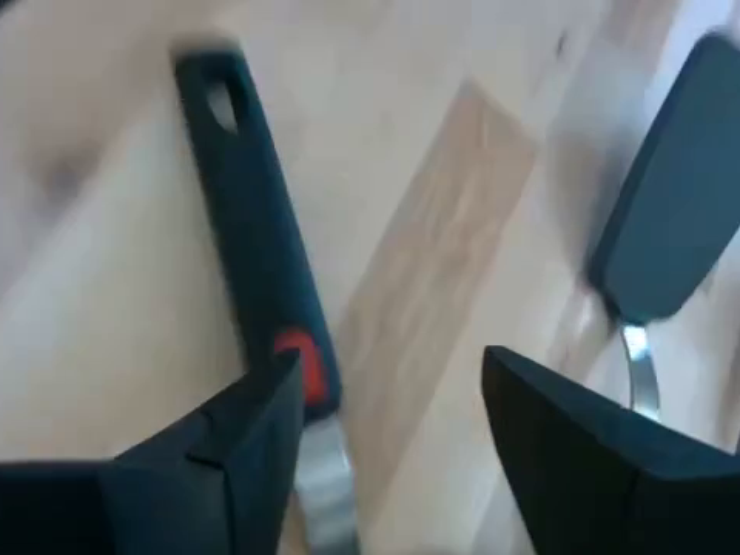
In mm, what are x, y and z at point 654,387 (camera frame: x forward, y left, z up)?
(220, -124, -48)

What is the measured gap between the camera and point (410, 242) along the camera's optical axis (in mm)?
187

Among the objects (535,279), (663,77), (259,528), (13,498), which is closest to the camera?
(13,498)

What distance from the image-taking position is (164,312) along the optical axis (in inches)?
5.79

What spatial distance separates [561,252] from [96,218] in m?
0.181

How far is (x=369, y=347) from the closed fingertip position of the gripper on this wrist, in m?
0.067

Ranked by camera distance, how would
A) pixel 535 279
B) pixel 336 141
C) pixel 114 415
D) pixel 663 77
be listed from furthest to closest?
1. pixel 663 77
2. pixel 535 279
3. pixel 336 141
4. pixel 114 415

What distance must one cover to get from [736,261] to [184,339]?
0.289m

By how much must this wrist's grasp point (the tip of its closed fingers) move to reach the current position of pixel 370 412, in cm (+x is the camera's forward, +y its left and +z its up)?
(6.5, 0.6, -2.7)

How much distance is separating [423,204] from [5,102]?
13.5cm

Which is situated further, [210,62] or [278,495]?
[210,62]

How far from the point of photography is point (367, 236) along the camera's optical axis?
0.179m

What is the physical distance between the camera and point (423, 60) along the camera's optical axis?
195 millimetres

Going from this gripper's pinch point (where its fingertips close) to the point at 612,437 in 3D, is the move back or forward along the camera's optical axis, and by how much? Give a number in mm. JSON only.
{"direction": "back", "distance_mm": 43}

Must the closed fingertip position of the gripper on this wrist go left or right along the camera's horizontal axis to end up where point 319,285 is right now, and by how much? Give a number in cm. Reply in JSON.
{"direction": "left", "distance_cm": 2.3}

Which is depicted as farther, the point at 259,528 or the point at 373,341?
the point at 373,341

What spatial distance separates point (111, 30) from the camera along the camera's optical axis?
0.145 m

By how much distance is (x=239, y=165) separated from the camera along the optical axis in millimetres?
146

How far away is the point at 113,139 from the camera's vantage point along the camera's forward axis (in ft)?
0.472

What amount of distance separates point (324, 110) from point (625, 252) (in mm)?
145

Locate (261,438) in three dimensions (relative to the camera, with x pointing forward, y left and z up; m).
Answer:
(0.071, 0.016, -0.023)

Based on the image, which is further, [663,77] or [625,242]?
[663,77]

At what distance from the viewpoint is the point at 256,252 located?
0.467 ft

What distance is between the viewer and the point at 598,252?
0.728 ft

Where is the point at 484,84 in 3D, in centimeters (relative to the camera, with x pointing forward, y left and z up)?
(20.8, -4.7, 8.0)

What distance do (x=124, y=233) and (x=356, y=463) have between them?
10.6 cm
